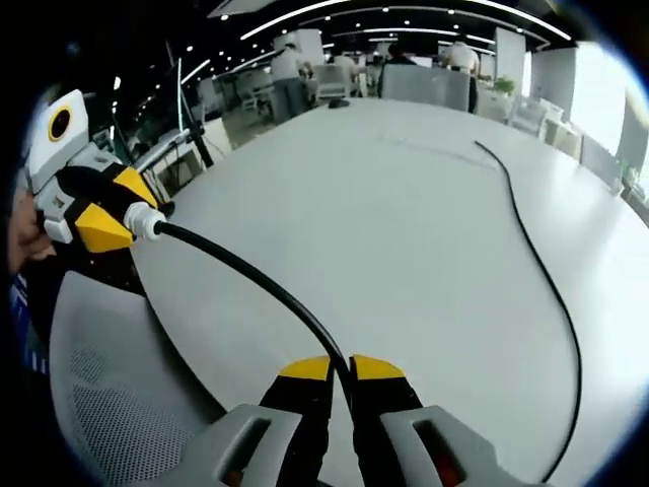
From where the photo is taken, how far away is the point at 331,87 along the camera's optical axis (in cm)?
231.1

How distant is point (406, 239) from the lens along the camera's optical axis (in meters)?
0.256

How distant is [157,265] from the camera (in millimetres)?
303

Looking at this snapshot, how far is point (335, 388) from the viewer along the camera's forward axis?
159mm

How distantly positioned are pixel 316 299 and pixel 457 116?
0.903m

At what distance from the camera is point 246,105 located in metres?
3.603

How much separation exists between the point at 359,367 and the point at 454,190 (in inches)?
13.19

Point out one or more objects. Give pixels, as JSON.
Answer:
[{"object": "cable gland", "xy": [145, 222]}]

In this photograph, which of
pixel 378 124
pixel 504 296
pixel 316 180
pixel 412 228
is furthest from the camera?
pixel 378 124

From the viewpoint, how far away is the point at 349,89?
227.8 centimetres

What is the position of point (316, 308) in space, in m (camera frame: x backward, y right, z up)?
(-0.214, -0.017, -0.058)

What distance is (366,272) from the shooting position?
0.234 meters

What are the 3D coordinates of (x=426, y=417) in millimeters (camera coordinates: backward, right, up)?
(-47, 28, -51)

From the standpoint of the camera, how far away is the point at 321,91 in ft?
7.861

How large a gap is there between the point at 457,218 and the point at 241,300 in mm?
306

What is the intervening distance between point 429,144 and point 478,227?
0.981 feet

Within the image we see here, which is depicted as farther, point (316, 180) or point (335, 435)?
point (316, 180)

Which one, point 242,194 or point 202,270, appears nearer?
point 202,270
